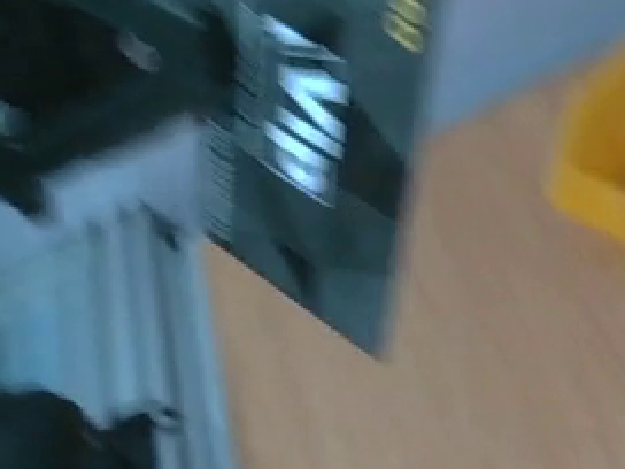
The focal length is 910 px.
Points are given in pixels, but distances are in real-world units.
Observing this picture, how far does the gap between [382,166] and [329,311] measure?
0.04 meters

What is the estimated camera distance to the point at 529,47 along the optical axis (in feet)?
2.41

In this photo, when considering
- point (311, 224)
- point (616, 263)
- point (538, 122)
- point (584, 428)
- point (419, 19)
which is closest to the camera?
point (419, 19)

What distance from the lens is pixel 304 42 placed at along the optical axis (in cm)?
15.6

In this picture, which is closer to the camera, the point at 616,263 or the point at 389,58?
the point at 389,58

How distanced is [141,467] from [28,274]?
256mm

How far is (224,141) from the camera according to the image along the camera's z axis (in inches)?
7.30

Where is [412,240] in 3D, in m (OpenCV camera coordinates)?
(0.070, 0.004, 0.630)

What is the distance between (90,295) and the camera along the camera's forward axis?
2.409 feet

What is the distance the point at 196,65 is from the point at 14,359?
0.60 meters

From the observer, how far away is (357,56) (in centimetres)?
14.7

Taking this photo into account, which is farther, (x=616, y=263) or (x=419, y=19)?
(x=616, y=263)

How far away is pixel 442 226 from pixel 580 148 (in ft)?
0.39

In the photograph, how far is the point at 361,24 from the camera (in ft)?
0.47

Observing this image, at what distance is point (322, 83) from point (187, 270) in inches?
22.34

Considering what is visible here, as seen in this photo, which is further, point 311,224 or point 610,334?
point 610,334

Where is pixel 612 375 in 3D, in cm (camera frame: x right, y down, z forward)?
(17.2, 8.0, 49.8)

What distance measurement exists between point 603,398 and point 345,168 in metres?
0.38

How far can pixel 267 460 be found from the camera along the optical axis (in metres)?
0.56

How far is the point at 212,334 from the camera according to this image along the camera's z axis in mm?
656

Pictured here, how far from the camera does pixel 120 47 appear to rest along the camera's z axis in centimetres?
21.9

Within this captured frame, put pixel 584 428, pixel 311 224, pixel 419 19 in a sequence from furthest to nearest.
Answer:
pixel 584 428, pixel 311 224, pixel 419 19

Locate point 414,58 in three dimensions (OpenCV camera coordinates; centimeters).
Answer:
(1.6, -2.6, 13.8)
